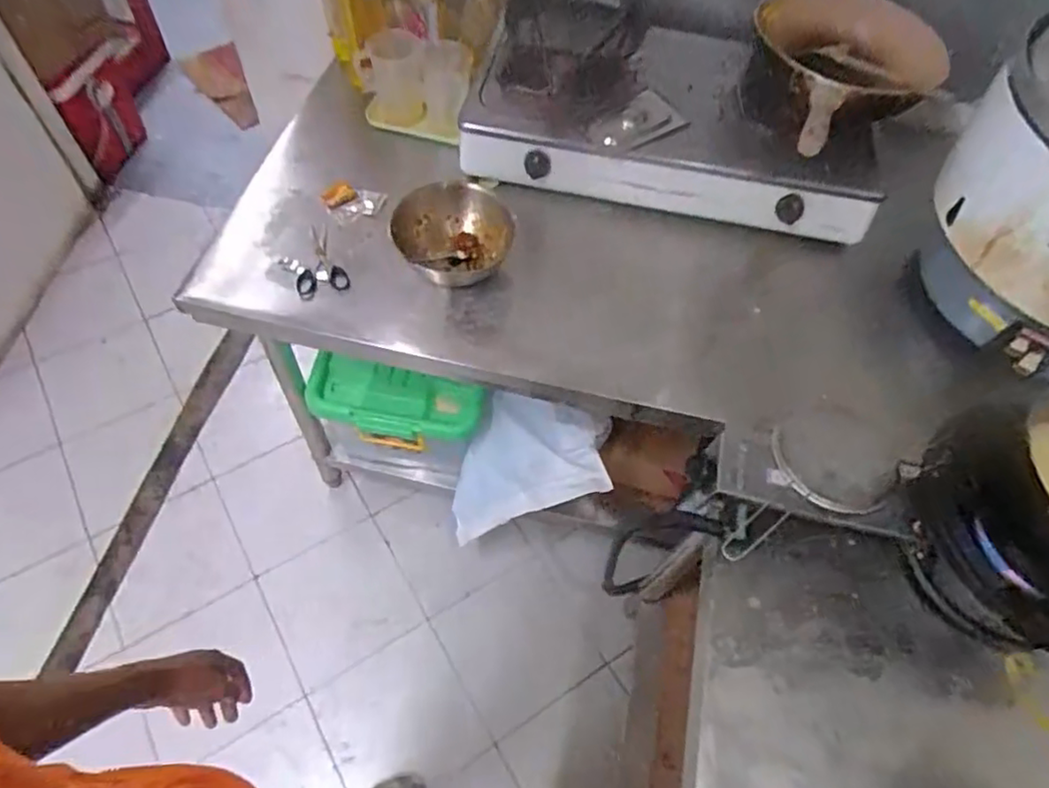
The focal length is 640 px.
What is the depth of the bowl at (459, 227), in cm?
101.5
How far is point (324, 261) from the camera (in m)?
1.013
